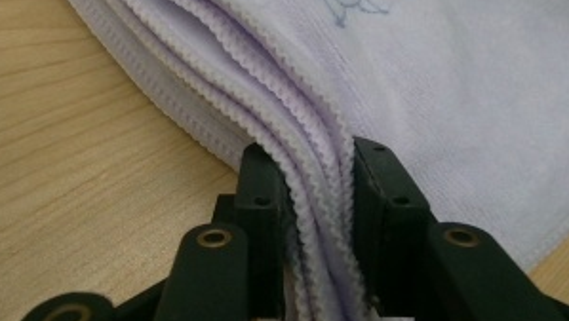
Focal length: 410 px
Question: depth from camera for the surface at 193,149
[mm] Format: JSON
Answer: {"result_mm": 113}

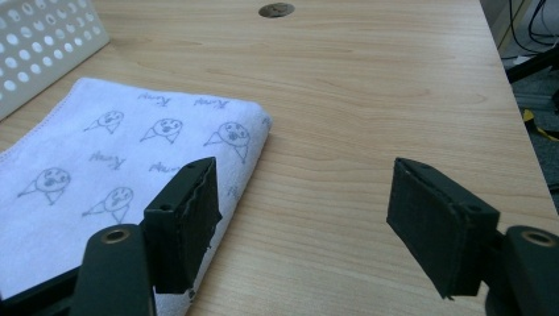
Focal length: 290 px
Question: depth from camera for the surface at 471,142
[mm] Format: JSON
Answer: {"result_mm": 200}

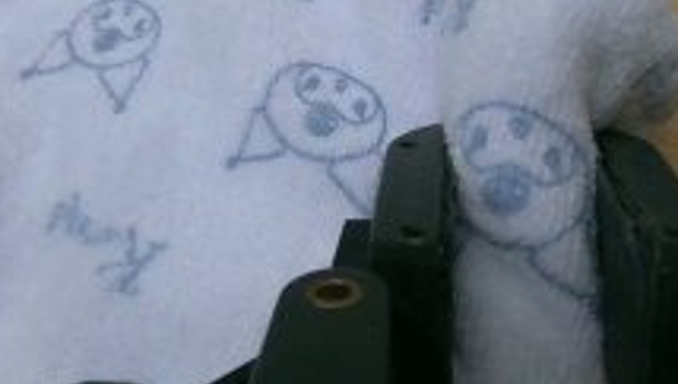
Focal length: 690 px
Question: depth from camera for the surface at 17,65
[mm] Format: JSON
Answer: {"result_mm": 154}

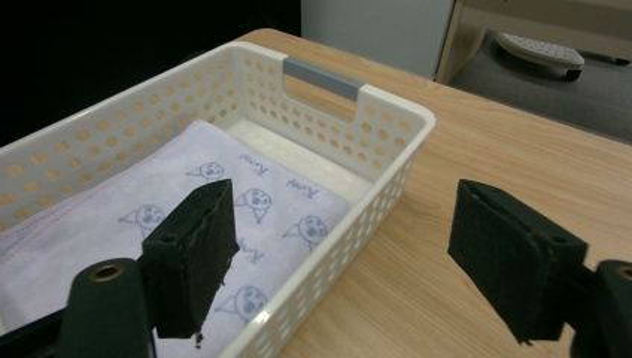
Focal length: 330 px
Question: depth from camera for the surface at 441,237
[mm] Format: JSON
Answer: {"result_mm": 249}

